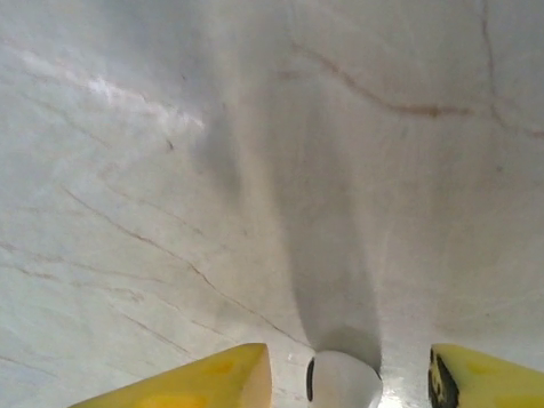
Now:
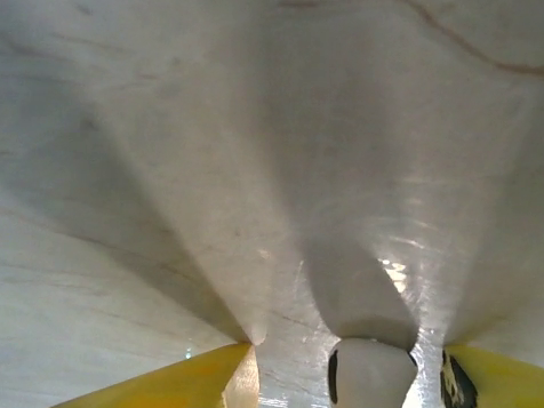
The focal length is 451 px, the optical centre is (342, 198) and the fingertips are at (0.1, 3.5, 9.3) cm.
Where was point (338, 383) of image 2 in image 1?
[314, 386]
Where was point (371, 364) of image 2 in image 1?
[342, 367]
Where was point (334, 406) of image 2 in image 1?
[310, 406]
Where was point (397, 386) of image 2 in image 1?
[363, 389]
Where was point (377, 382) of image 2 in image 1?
[348, 383]
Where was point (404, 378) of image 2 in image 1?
[369, 383]
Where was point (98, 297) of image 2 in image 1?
[136, 302]
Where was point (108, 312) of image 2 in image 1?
[139, 319]
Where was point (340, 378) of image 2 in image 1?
[316, 381]
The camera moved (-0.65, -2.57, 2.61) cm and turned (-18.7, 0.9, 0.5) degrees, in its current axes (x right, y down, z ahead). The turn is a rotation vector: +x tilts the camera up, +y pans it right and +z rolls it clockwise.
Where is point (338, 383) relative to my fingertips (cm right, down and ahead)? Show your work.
Same point in image 1: (314, 386)
Lens distortion: small
Without the rotation = (314, 386) rotated by (18.7, -0.9, -0.5) degrees = (310, 229)
Parallax in y = 229 − 383 = -154 px
Pixels from centre = 229 − 198 = 31 px
Depth = (focal length × move down − pixels from centre × move ahead) ÷ parallax = (451 × (-2.57) − 31 × 2.61) ÷ (-154) = (-1159.07 − 80.91) ÷ (-154) = -1239.98 ÷ (-154) = 8.1 cm
Right of the camera = (x − centre x) × depth ÷ focal length = (338 − 342) × 8.1 ÷ 451 = -0.1 cm
Down from the camera = (y − centre y) × depth ÷ focal length = (383 − 198) × 8.1 ÷ 451 = 3.3 cm
From the fingertips = (right, down, depth) − fingertips = (-0.1, 3.3, 8.1) − (0.1, 3.5, 9.3) = (-0.2, -0.2, -1.2) cm
Between the fingers? yes
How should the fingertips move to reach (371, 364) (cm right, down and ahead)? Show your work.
Same point in image 1: (342, 367)
Lens distortion: small
Without the rotation = (342, 367) rotated by (18.7, -0.9, -0.5) degrees = (336, 213)
Parallax in y = 213 − 364 = -151 px
Pixels from centre = 213 − 198 = 15 px
Depth = (focal length × move down − pixels from centre × move ahead) ÷ parallax = (451 × (-2.57) − 15 × 2.61) ÷ (-151) = (-1159.07 − 39.15) ÷ (-151) = -1198.22 ÷ (-151) = 7.9 cm
Right of the camera = (x − centre x) × depth ÷ focal length = (371 − 342) × 7.9 ÷ 451 = 0.5 cm
Down from the camera = (y − centre y) × depth ÷ focal length = (364 − 198) × 7.9 ÷ 451 = 2.9 cm
From the fingertips = (right, down, depth) − fingertips = (0.5, 2.9, 7.9) − (0.1, 3.5, 9.3) = (0.4, -0.6, -1.4) cm
Between the fingers? maybe
